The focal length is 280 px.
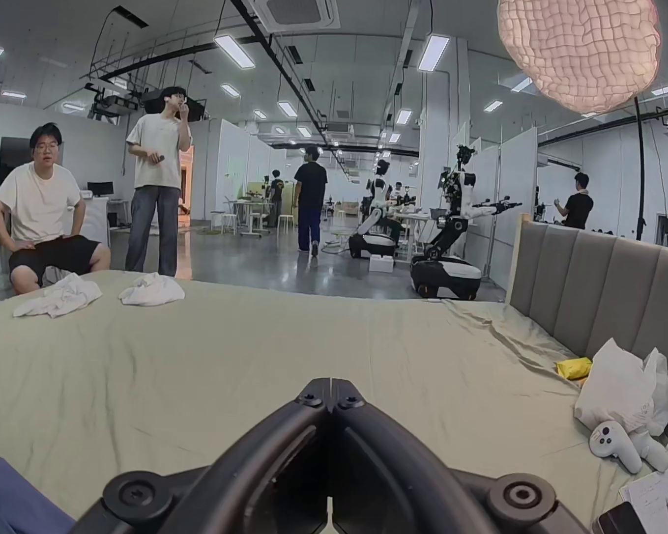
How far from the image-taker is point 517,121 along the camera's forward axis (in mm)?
5505

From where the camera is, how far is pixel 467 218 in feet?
7.775

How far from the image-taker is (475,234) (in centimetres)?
371.1

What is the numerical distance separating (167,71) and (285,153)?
12.862ft

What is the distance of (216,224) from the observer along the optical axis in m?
6.313

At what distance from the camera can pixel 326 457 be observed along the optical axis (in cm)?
8.5

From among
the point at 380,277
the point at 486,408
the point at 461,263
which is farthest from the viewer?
the point at 380,277

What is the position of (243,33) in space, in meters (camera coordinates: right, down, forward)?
(-1.631, -4.171, 3.663)

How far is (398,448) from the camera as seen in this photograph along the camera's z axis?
0.210ft

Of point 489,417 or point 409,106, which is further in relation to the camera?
point 409,106

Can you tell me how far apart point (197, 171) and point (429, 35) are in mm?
6214

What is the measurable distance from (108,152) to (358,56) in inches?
263.20

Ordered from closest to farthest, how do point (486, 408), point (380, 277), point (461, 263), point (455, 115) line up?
point (486, 408)
point (461, 263)
point (380, 277)
point (455, 115)

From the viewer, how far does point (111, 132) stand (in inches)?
200.95

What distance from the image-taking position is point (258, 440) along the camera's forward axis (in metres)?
0.066

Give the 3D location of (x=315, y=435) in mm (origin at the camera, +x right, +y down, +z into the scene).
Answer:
(-6, 54, 79)

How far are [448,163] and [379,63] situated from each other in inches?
117.08

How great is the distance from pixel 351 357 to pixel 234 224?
18.601ft

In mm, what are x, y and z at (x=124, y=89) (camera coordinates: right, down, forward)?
(-5144, -4299, 4582)

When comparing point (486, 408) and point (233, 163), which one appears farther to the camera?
point (233, 163)

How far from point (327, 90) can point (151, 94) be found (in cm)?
461.7

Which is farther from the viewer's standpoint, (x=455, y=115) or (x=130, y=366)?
(x=455, y=115)

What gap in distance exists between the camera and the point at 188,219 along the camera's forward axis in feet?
21.881
